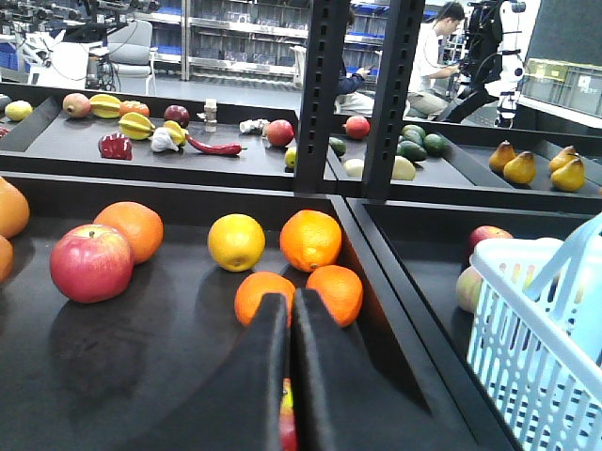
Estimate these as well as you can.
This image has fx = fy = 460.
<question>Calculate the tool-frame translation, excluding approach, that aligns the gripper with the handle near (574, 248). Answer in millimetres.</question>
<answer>221 mm right and 89 mm down</answer>
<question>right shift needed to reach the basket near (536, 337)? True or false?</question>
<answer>True</answer>
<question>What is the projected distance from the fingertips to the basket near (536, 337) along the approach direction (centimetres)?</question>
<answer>22 cm</answer>
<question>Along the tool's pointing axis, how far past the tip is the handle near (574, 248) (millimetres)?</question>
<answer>216 mm</answer>
